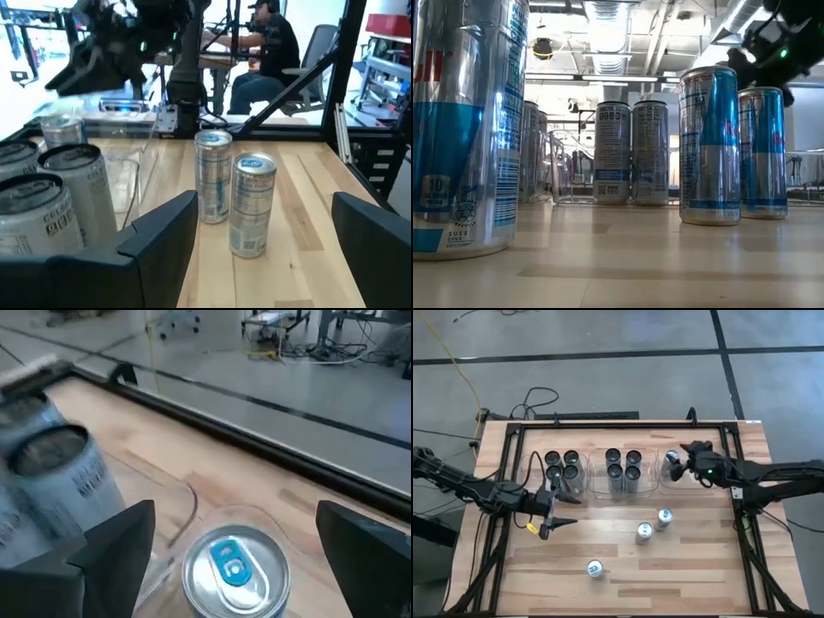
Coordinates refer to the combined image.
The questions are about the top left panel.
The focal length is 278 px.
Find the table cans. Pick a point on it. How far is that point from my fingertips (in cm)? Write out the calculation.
Where the fingertips would meet: pixel (266, 205), depth ≈ 11.0 cm
Table cans: pixel (251, 205), depth ≈ 33.7 cm
Forward = object depth - fingertip depth = 33.7 - 11.0 = 22.7 cm
Right of the fingertips ≈ 0.3 cm
Down from the fingertips ≈ 4.0 cm
Total distance = sqrt(forward^2 + right^2 + down^2) = sqrt(22.7^2 + 0.3^2 + 4.0^2) = 23.1 cm
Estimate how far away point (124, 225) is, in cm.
41.1
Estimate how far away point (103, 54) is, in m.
0.35
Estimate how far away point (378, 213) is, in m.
0.08
